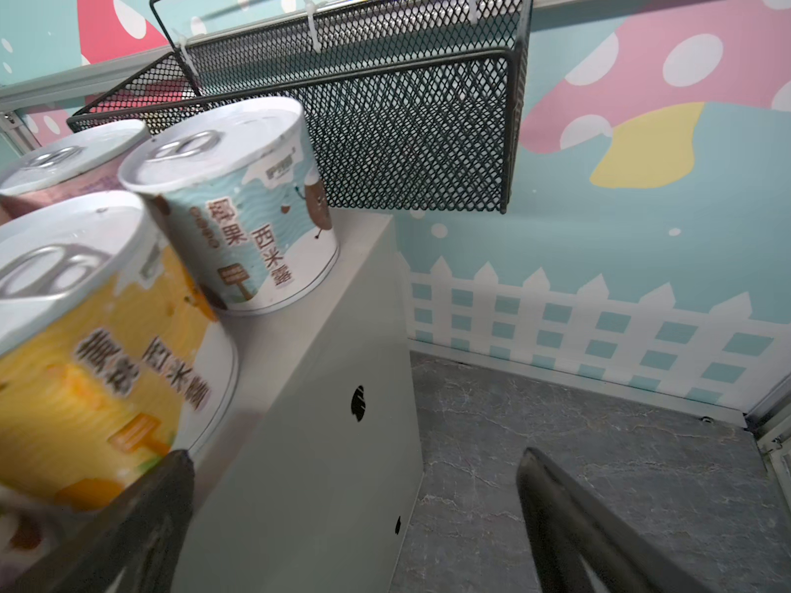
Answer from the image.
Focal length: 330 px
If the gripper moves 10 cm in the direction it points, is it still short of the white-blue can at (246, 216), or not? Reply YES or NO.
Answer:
NO.
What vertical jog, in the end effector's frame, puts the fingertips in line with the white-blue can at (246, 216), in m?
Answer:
The gripper's vertical error to the white-blue can at (246, 216), expressed in its own frame, is 0.054 m up.
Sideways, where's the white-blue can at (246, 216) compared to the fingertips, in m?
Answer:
0.037 m to the left to line up with the white-blue can at (246, 216).
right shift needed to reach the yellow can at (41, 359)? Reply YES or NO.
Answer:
NO.
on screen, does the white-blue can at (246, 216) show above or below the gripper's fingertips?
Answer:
In the image, the white-blue can at (246, 216) is above the gripper's fingertips.
